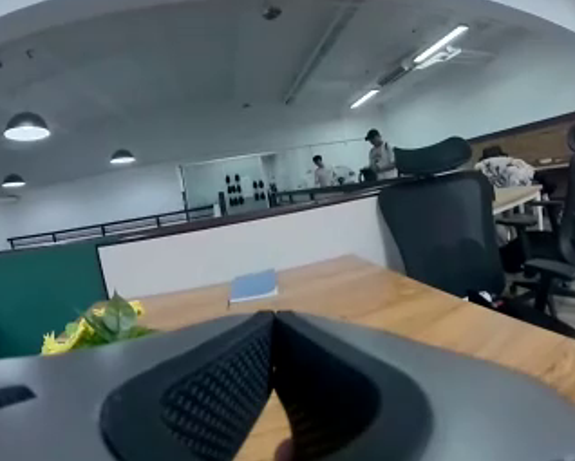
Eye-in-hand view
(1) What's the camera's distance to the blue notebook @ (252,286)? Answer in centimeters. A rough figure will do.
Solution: 87 cm
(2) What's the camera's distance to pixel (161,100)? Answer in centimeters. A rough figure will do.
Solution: 469 cm
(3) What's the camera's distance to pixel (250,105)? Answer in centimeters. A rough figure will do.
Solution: 535 cm
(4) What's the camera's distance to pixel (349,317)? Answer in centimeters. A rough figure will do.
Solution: 62 cm
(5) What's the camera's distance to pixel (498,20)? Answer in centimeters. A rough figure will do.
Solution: 154 cm
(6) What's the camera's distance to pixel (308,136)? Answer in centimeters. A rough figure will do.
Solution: 553 cm
